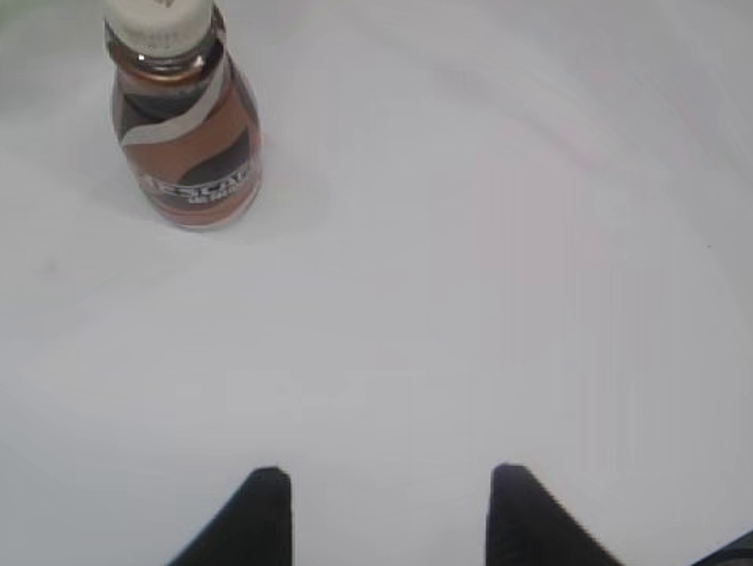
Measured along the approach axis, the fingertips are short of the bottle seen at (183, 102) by seven inches.
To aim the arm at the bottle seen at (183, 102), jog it three inches left and two inches up.
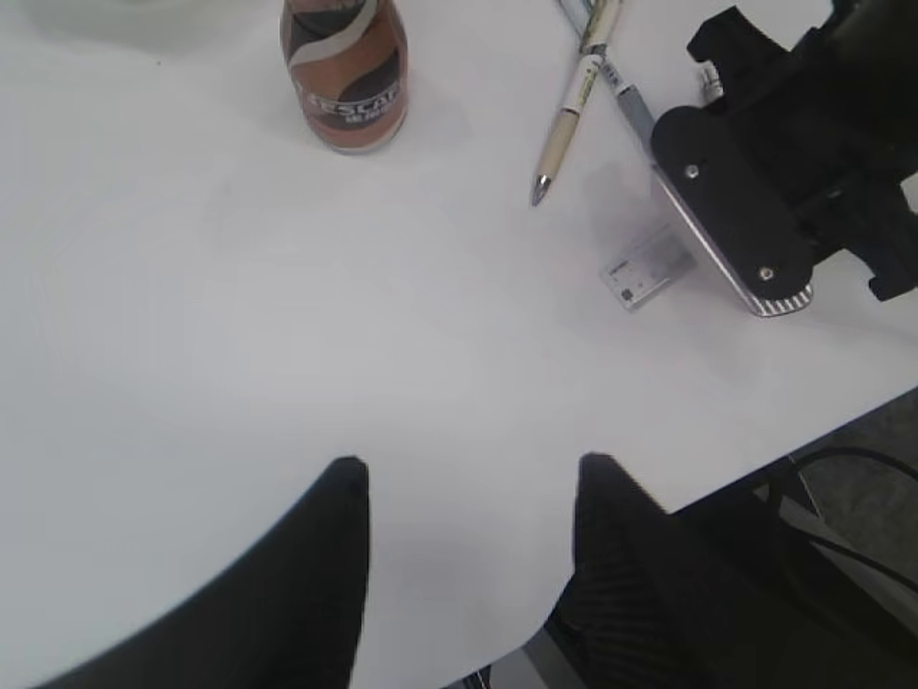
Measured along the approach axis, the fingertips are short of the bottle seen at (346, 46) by nine inches.
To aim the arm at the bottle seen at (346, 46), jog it two inches left and three inches up.
